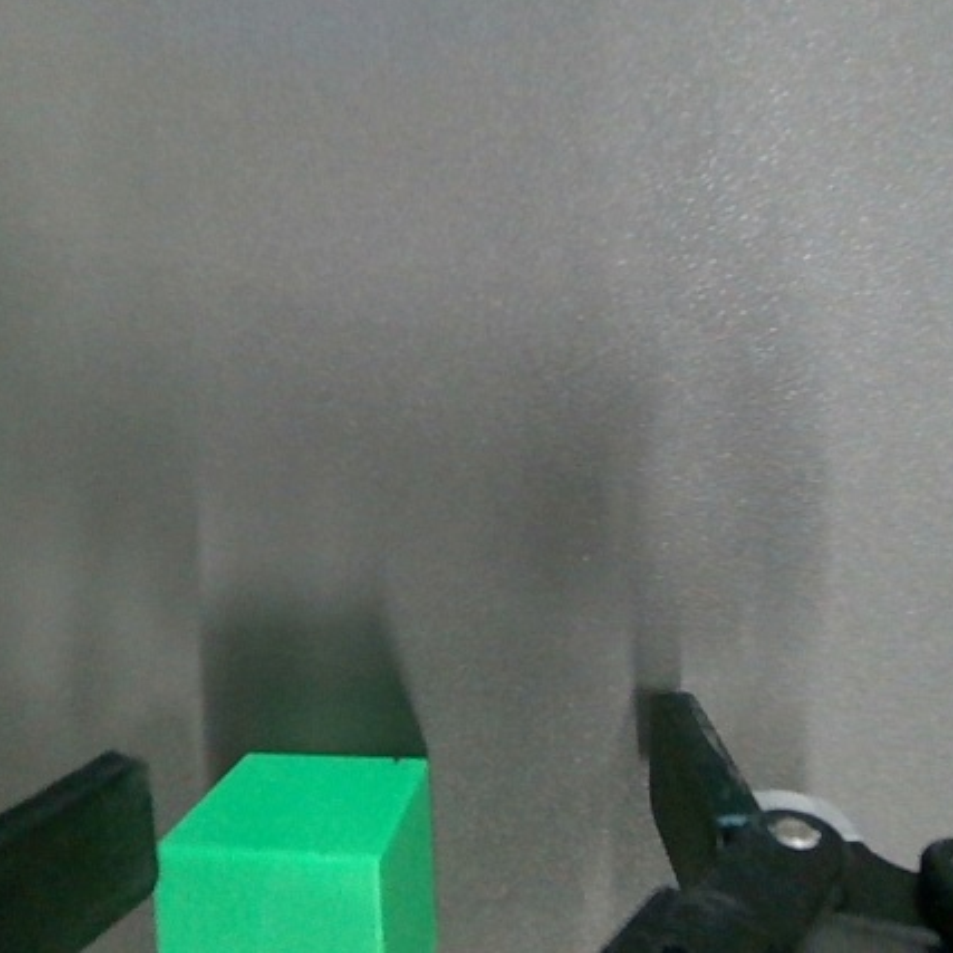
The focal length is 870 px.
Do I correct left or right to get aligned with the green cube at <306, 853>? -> Left, no doubt.
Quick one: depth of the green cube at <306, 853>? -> It's about 0.120 m away.
